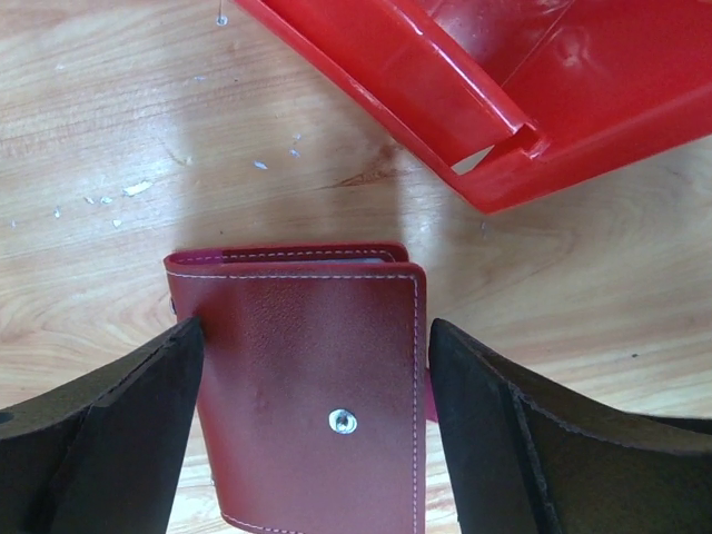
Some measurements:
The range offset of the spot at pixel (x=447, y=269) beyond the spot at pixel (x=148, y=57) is 0.033 meters.
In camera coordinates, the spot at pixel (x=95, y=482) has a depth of 0.073 meters.
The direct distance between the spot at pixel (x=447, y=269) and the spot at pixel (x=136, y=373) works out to 0.103 meters.
